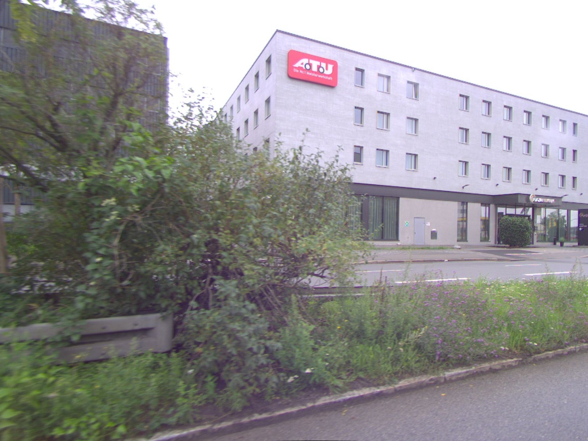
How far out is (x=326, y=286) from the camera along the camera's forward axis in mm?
5611

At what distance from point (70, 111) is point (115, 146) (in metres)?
0.49

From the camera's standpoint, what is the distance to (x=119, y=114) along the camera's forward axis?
144 inches

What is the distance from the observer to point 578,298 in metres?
5.37

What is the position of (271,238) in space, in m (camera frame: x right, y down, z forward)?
(-0.21, 0.16, 3.43)

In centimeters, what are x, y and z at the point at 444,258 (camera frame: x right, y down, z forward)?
(827, 203, 1930)

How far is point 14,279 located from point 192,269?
61.9 inches

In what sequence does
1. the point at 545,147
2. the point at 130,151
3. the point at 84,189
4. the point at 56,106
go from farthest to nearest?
1. the point at 545,147
2. the point at 130,151
3. the point at 84,189
4. the point at 56,106

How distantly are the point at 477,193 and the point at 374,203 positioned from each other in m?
20.7

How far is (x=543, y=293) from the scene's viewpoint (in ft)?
16.5

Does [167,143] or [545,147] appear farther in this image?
[545,147]

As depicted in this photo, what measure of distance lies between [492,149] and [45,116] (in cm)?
4043

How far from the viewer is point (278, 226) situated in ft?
11.5

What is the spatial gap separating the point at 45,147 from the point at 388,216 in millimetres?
54526

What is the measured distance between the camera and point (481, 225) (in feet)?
117

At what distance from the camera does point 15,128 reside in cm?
300

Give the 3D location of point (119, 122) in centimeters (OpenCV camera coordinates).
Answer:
(-148, -81, 321)

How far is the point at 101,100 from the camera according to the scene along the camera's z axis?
321 cm

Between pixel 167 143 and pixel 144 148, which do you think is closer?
pixel 144 148

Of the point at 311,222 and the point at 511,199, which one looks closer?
the point at 311,222

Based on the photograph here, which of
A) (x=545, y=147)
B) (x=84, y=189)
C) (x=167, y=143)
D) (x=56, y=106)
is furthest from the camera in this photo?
(x=545, y=147)

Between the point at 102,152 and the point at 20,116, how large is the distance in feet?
2.11

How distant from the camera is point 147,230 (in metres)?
3.11
